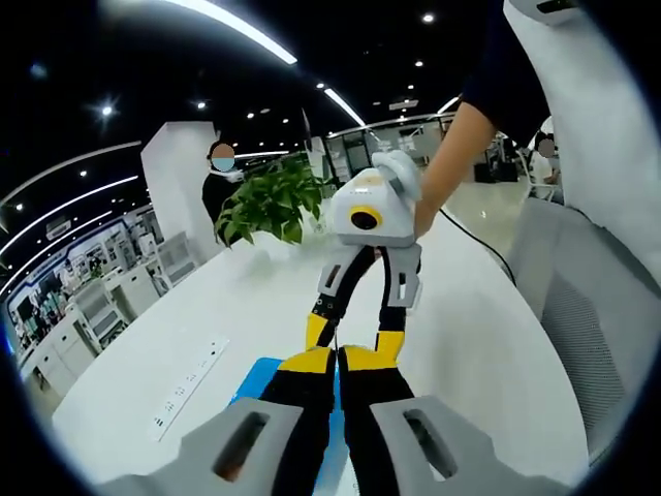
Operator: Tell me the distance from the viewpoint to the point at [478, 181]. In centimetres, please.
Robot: About 451.9 cm.
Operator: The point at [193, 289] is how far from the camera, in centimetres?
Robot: About 71.4 cm.
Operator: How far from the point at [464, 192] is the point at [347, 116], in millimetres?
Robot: About 3445 mm.
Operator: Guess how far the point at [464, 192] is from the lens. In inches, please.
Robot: About 165.3 in.
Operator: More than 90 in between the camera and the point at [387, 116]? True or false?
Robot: True.
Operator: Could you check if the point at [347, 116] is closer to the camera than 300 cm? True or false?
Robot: False.
